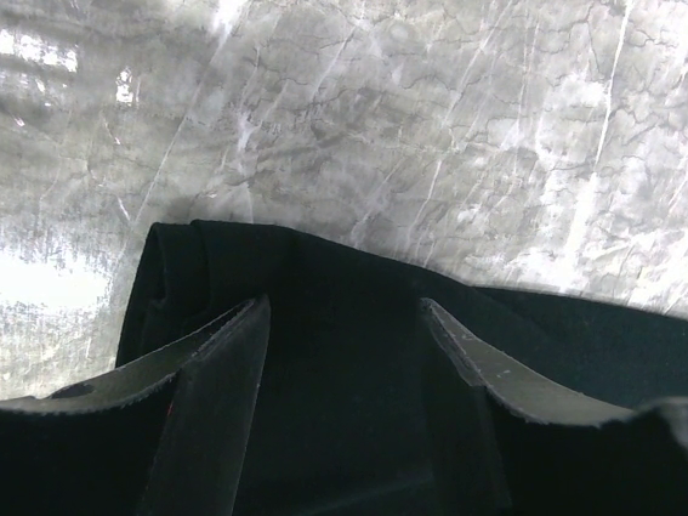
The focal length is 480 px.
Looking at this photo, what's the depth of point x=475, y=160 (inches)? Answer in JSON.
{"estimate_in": 6.4}
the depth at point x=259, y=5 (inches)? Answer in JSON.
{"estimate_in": 5.0}
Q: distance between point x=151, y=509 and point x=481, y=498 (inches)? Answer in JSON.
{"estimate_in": 2.0}
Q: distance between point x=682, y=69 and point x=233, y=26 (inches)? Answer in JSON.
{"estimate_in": 6.6}
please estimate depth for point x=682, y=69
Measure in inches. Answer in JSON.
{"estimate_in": 6.9}
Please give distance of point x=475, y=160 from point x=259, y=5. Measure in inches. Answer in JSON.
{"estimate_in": 3.3}
